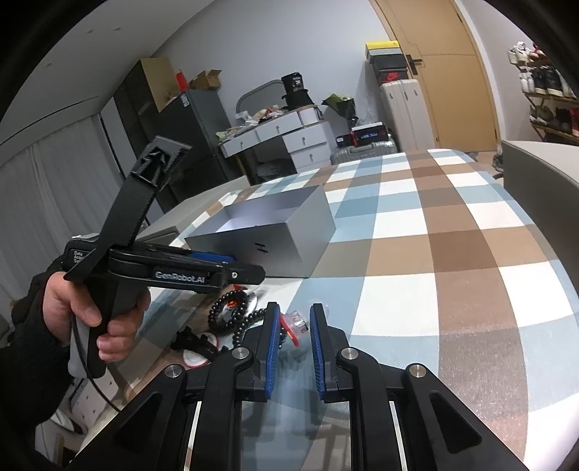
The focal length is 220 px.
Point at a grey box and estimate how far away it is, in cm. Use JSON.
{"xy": [284, 231], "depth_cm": 20.1}
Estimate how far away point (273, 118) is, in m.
1.59
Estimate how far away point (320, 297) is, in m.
0.20
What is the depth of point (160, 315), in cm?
26.4
